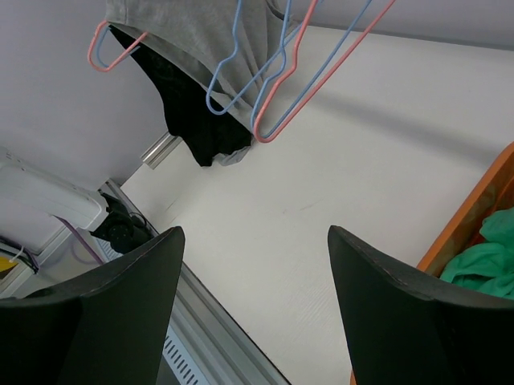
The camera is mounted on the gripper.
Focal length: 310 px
Question: So, is the orange basket seen at 491,196 currently right of my fingers?
Answer: yep

Question: With the gripper held still, would the green cloth seen at 483,269 need to move right to line up with it?
Answer: nope

Question: Assuming the green cloth seen at 483,269 stays put, should the orange basket seen at 491,196 be carried down or up in the picture to reach it?
Answer: down

